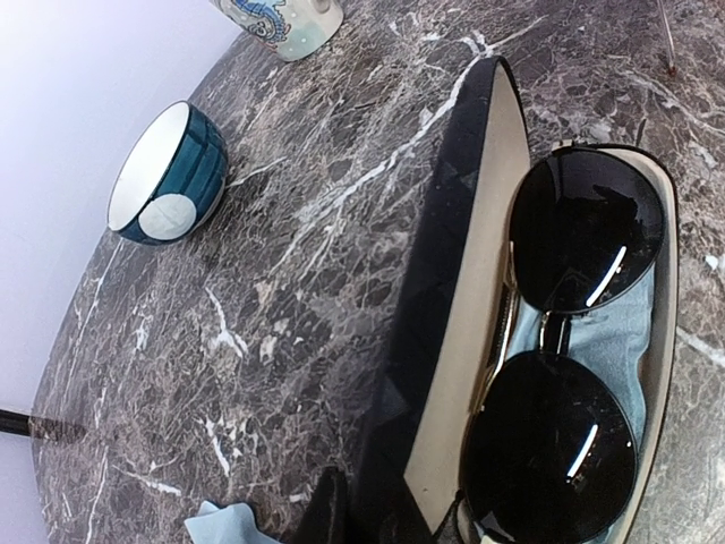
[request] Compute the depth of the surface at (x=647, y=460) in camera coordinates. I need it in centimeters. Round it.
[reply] about 8 cm
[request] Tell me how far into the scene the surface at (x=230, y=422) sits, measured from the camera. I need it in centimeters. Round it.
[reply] about 21 cm
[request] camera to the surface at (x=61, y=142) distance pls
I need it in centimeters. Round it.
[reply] about 38 cm
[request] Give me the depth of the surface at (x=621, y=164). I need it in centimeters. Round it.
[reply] about 11 cm
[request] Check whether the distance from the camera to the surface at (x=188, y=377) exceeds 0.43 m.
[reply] no
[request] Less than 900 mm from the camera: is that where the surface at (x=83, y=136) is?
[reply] yes
